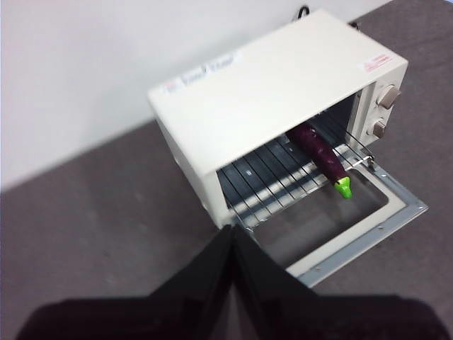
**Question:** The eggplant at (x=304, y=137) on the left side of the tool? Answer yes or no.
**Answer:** no

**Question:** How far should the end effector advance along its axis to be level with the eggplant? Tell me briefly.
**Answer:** Estimated 16.2 inches.

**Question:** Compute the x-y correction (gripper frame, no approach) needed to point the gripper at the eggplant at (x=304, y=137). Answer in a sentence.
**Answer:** You'd move 4.7 inches right and 2.5 inches down.

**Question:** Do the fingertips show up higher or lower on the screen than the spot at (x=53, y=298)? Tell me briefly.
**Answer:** In the image, the fingertips appear higher than the spot at (x=53, y=298).

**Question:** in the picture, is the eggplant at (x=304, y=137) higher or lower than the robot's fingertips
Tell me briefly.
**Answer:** The eggplant at (x=304, y=137) is higher in the picture.

